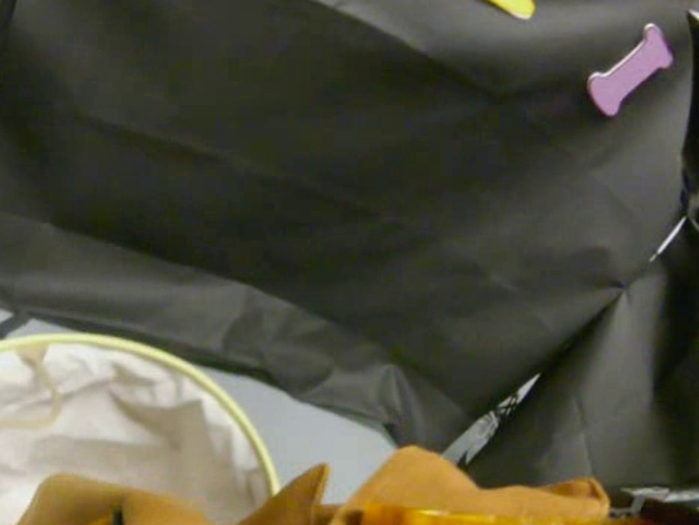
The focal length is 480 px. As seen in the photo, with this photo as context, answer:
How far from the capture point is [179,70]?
23.38 inches

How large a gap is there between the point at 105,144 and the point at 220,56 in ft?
0.806

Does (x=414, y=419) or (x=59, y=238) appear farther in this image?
(x=414, y=419)

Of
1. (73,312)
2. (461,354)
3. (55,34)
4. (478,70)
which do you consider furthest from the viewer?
(461,354)

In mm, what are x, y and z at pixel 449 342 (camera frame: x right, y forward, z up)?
(226, 1001, -181)

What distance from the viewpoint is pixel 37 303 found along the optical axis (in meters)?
0.812

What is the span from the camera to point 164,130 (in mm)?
654

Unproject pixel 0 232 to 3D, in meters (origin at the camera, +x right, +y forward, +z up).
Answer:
(-0.650, 0.719, 0.084)

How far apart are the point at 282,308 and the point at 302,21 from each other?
61.1cm

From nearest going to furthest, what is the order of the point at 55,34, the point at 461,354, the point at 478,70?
the point at 55,34, the point at 478,70, the point at 461,354

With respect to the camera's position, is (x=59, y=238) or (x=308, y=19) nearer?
(x=308, y=19)

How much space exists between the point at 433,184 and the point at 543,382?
560 millimetres

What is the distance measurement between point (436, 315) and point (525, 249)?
0.243 m

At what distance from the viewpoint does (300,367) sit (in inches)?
38.99

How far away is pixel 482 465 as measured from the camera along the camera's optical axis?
3.430ft

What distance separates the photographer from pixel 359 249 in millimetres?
864

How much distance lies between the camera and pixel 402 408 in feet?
3.526

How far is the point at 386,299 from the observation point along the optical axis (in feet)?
3.115

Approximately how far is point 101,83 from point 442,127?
518 millimetres

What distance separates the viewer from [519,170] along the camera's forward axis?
0.787m

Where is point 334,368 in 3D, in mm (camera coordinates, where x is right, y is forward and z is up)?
(-25, 1014, -258)

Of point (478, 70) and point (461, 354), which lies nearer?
point (478, 70)

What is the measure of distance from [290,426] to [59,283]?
0.611 meters
